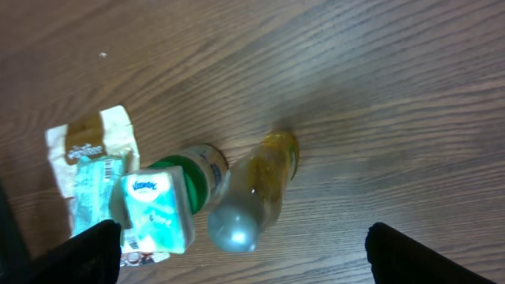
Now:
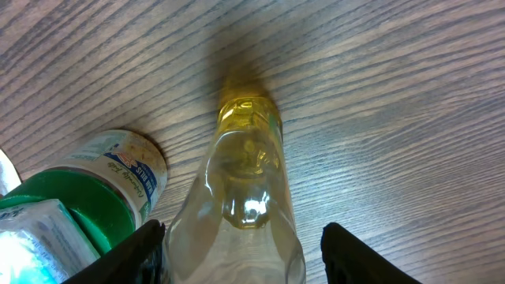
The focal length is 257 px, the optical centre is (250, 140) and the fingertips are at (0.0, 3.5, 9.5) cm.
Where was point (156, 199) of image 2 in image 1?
[219, 187]
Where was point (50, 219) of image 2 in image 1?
[177, 174]
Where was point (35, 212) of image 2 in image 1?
[171, 169]
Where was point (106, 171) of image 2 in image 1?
[200, 162]
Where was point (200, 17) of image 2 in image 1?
[266, 89]
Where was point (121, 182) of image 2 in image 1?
[206, 170]
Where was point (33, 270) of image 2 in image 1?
[168, 192]
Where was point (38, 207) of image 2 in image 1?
[173, 167]
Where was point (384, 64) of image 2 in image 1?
[373, 129]
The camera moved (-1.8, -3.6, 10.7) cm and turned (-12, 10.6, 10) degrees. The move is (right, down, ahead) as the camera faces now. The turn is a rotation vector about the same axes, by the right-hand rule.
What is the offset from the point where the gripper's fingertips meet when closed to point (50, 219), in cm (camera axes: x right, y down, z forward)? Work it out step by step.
Same point in image 1: (177, 174)
Lens distortion: small
With the camera's turn undone = (177, 174) rotated by (12, -10.6, -10) degrees = (126, 138)
Parallax in y = 138 - 219 = -81 px
Pixels from centre = 138 - 140 = -2 px
Depth = (focal length * move down - pixels from centre * move ahead) / parallax = (257 * (-3.6) - (-2) * 10.7) / (-81) = (-925.2 - (-21.4)) / (-81) = -903.8 / (-81) = 11.2 cm
Right of the camera = (x - centre x) * depth / focal length = (50 - 250) * 11.2 / 257 = -8.7 cm
Down from the camera = (y - centre y) * depth / focal length = (219 - 140) * 11.2 / 257 = 3.4 cm
From the fingertips = (right, down, depth) - fingertips = (-8.7, 3.4, 11.2) - (0.0, 3.5, 9.5) = (-8.7, -0.1, 1.7) cm
Is that point where the fingertips would close? no
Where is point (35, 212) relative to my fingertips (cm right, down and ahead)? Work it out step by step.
Same point in image 1: (171, 169)
Lens distortion: small
With the camera's turn undone = (171, 169) rotated by (12, -10.6, -10) degrees = (118, 134)
Parallax in x = 118 - 35 = 83 px
Pixels from centre = 118 - 250 = -132 px
Depth = (focal length * move right - pixels from centre * move ahead) / parallax = (257 * (-1.8) - (-132) * 10.7) / 83 = (-462.6 - (-1412.4)) / 83 = 949.8 / 83 = 11.4 cm
Right of the camera ≈ -9.7 cm
Down from the camera ≈ 3.2 cm
From the fingertips = (right, down, depth) - fingertips = (-9.7, 3.2, 11.4) - (0.0, 3.5, 9.5) = (-9.7, -0.3, 1.9) cm
Is that point where the fingertips would close? no
